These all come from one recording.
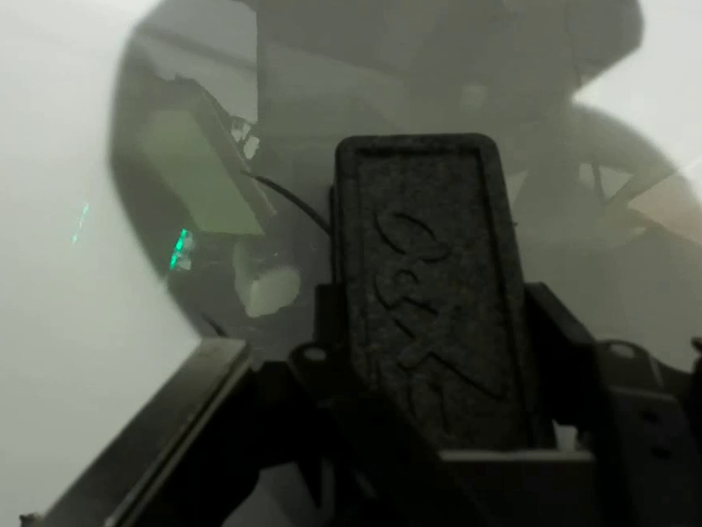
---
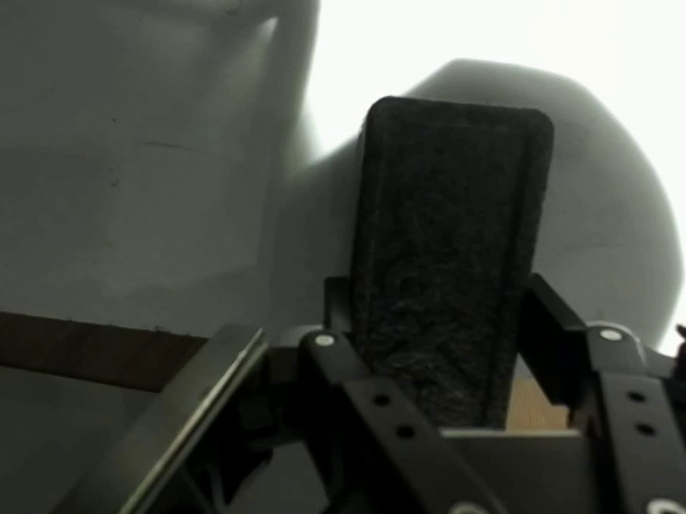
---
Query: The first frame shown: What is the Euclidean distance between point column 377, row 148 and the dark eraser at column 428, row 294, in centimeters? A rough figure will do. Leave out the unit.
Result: 5
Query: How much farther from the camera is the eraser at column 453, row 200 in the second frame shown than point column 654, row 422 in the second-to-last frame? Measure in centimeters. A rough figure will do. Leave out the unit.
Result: 6
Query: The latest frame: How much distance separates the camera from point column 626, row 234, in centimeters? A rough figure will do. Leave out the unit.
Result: 17
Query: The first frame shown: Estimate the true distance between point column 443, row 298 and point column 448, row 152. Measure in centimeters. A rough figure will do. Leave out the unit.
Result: 5
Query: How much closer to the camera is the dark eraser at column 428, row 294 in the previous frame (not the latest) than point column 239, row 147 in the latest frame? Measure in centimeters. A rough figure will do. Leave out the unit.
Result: 4
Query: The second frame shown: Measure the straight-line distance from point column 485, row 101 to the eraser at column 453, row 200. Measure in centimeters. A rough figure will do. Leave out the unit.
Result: 4
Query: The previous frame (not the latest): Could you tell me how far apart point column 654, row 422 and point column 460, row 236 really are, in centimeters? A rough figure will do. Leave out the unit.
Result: 8
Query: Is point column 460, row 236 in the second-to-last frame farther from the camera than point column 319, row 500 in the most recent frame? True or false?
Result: False
